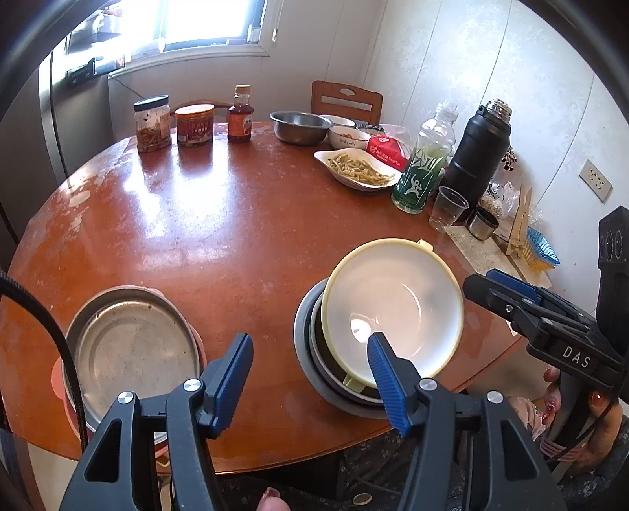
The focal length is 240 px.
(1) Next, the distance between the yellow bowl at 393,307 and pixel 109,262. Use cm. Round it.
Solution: 34cm.
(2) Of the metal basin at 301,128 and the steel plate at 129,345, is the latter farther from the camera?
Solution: No.
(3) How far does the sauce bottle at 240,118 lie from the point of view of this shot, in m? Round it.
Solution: 0.46m.
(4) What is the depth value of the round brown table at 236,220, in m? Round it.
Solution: 0.33m.
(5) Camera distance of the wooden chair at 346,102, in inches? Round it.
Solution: 43in.
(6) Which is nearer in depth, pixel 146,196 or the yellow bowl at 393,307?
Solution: The yellow bowl at 393,307.
